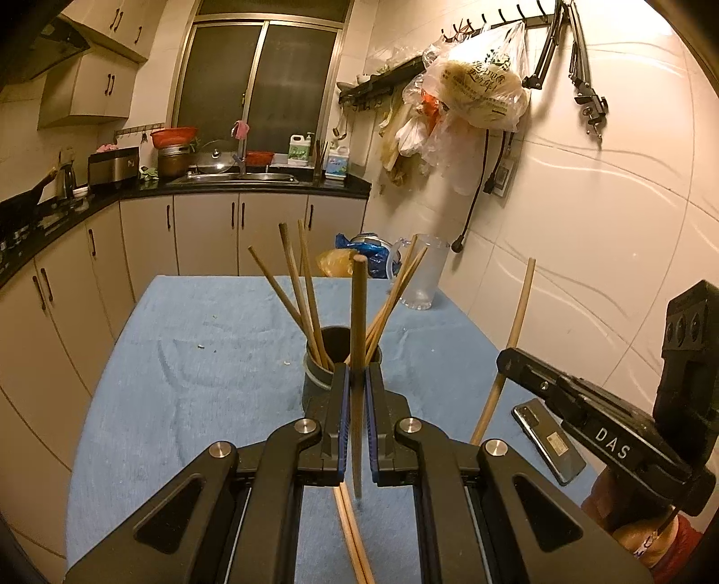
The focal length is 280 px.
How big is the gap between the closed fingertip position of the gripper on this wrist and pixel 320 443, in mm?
56

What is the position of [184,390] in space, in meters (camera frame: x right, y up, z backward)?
(-0.227, -0.119, -0.297)

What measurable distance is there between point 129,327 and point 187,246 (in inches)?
44.08

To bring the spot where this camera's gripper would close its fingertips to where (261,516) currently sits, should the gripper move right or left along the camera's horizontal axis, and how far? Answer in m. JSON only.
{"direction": "left", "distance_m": 0.021}

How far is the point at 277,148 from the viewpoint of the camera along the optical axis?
1.701 m

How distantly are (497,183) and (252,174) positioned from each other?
1441 millimetres

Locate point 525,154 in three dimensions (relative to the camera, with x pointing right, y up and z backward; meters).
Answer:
(0.418, 0.365, -0.530)

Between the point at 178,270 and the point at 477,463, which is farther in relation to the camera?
the point at 178,270

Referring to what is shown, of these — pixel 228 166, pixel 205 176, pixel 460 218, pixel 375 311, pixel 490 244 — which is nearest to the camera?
pixel 375 311

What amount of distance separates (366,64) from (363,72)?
65 millimetres

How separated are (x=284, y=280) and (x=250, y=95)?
1.698 metres

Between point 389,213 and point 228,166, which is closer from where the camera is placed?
point 389,213

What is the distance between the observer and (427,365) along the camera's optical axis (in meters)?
0.439

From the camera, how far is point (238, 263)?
1.437m

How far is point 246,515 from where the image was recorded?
0.045 m

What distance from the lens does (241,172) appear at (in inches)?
59.28

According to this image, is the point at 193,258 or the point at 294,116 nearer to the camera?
the point at 193,258

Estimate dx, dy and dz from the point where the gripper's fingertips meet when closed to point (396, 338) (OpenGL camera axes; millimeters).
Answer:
(69, -34, -359)

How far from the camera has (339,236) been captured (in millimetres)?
1176

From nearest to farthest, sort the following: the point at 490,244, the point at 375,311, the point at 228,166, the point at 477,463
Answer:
the point at 477,463 → the point at 375,311 → the point at 490,244 → the point at 228,166

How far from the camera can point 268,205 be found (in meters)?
1.328

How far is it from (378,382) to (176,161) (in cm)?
183.0

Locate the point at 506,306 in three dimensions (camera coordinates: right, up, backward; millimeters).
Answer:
(382, -16, -643)

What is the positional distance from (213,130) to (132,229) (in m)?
0.899

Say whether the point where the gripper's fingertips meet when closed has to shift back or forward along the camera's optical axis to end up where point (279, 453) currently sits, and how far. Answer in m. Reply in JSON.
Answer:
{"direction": "back", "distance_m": 0.063}

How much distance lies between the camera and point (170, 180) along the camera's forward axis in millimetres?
1241

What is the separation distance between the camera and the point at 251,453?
7.1 centimetres
